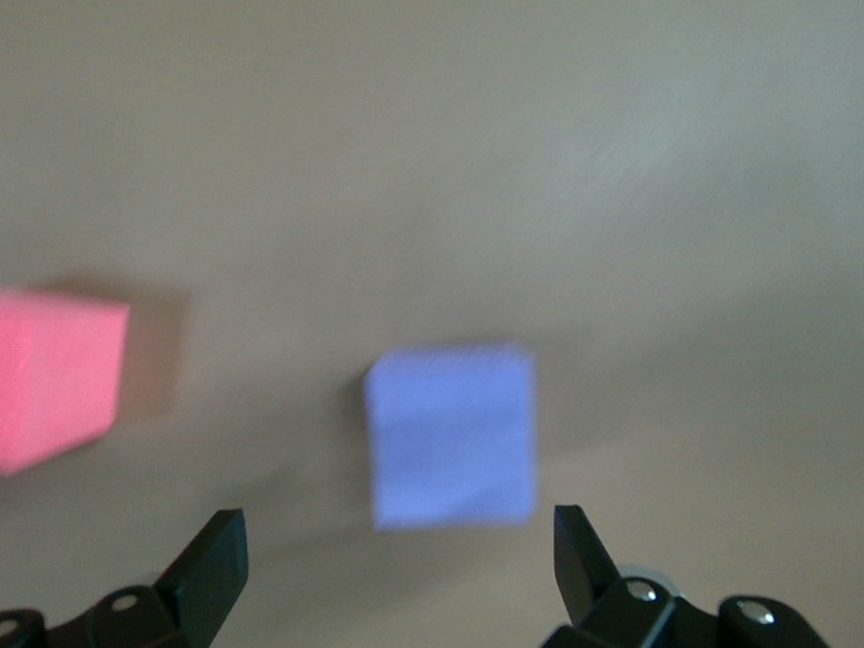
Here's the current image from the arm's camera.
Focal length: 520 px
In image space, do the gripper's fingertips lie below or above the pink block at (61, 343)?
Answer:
below
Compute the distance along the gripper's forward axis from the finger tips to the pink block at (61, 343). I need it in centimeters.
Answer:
5.9 cm
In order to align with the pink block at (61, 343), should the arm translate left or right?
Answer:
left
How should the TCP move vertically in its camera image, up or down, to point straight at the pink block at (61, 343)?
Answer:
up
